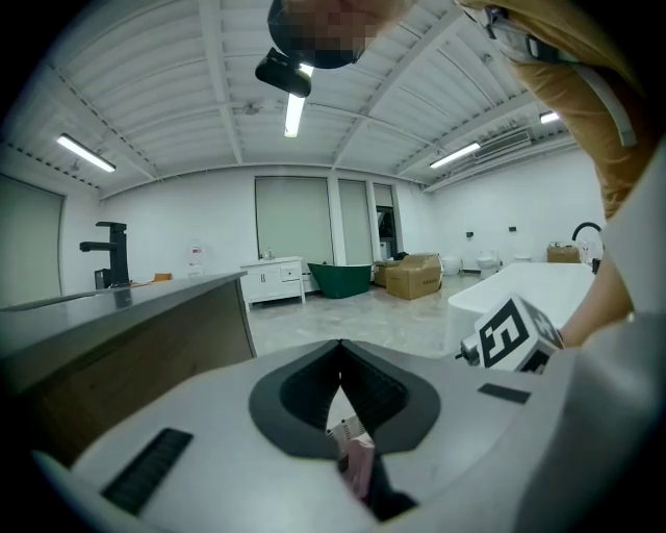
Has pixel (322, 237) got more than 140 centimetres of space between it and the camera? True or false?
True
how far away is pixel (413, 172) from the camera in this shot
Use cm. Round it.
Approx. 355 centimetres
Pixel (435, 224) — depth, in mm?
Approx. 4302 millimetres
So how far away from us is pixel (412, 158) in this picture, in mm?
Approx. 2946 millimetres
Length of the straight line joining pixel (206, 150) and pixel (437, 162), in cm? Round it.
Approx. 447 centimetres
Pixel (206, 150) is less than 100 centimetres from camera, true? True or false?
False
